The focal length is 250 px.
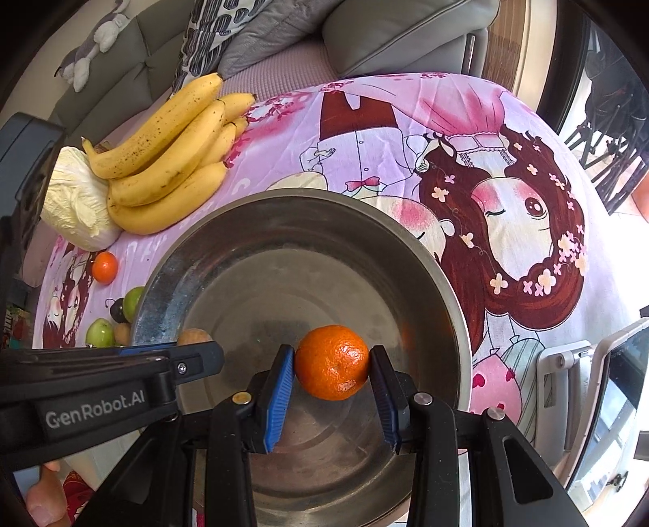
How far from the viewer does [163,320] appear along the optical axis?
173 mm

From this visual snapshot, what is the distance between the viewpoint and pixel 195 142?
18.8 cm

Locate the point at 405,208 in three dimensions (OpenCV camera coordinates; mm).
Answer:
(55, -56, 168)

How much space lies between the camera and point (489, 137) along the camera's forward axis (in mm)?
177

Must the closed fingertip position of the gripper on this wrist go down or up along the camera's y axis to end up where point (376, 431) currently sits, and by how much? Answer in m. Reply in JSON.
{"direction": "down", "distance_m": 0.051}

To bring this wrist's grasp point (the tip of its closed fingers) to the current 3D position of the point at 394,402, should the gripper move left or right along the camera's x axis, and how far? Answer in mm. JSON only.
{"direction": "right", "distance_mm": 22}

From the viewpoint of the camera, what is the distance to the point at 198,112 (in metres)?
0.18

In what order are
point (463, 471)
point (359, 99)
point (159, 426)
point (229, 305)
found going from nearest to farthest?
point (159, 426) → point (463, 471) → point (229, 305) → point (359, 99)

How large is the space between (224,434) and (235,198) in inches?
8.15

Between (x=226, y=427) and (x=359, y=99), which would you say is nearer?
(x=226, y=427)

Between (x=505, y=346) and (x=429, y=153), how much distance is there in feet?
0.55

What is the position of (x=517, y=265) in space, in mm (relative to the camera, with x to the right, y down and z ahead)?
(131, -14, 136)

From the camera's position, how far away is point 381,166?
0.621 feet

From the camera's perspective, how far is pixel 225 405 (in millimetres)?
74

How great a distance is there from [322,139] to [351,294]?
165mm

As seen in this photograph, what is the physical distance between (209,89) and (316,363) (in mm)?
253

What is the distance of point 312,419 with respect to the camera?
142mm

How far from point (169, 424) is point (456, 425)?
0.322 ft

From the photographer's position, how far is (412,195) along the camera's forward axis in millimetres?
170

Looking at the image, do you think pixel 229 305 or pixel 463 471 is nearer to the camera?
pixel 463 471

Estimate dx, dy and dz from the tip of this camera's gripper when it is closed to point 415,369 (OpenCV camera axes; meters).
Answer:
(0.049, 0.013, 0.005)

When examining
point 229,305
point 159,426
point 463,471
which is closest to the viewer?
point 159,426

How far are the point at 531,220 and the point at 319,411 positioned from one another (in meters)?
0.21

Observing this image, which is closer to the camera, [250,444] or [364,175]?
[250,444]

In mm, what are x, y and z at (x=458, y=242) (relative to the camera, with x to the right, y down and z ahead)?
(89, -30, 153)

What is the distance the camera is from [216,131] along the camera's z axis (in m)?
0.20

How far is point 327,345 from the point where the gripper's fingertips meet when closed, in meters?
0.02
